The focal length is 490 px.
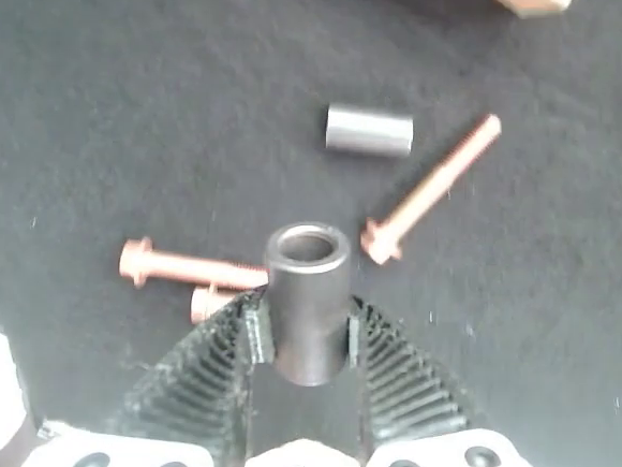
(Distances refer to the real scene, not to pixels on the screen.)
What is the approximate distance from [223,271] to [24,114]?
0.361 feet

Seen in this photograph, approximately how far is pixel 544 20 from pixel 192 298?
0.196 metres

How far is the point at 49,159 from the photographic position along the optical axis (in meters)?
0.220

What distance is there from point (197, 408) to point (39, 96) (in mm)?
180

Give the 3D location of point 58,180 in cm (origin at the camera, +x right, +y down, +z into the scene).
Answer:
(-11.5, -2.4, 22.3)

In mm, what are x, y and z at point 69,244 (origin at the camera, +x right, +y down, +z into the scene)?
(-115, 5, 233)

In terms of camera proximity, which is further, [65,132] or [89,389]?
[89,389]

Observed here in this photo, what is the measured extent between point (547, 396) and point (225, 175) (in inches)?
7.88

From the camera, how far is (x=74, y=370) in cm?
25.6

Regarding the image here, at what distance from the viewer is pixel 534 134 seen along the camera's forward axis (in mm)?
209

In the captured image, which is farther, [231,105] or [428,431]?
[231,105]

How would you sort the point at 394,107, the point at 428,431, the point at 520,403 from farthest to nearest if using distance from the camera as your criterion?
the point at 520,403 → the point at 394,107 → the point at 428,431

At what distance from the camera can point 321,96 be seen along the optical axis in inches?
8.18

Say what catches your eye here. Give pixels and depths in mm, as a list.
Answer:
- loose sleeve [370,130]: 199 mm
- dark sleeve [309,288]: 105 mm
- slanting bolt [434,186]: 208 mm

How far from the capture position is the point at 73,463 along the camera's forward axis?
73 millimetres

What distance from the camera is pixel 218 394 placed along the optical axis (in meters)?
0.091

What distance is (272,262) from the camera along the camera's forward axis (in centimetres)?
10.6

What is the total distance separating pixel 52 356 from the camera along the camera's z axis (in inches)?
9.97
